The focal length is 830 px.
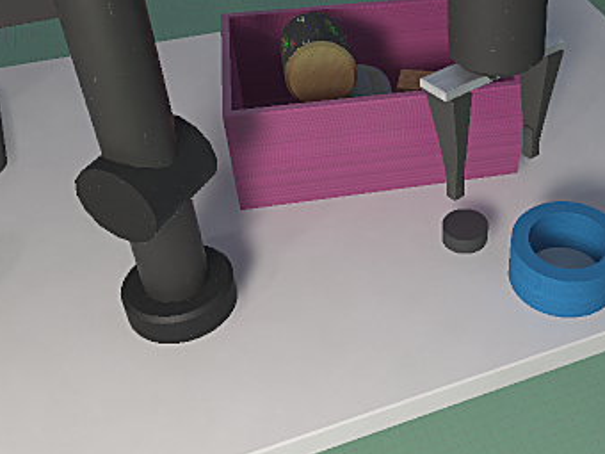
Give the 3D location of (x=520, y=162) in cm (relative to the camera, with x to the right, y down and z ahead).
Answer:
(24.4, -7.1, 91.1)

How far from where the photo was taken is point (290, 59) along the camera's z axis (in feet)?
2.803

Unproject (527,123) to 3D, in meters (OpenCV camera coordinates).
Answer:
(0.144, -0.066, 0.519)

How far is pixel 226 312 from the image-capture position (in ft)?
2.579

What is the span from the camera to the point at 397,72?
1.023m

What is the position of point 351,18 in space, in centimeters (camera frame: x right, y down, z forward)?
(5.6, -24.4, 96.8)

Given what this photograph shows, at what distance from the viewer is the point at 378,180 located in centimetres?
88.9

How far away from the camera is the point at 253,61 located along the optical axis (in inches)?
39.38

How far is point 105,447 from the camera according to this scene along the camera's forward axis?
716 mm

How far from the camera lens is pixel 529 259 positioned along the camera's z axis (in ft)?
2.423

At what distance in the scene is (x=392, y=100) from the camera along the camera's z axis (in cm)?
81.9

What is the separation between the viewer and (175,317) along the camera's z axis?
75.9 centimetres
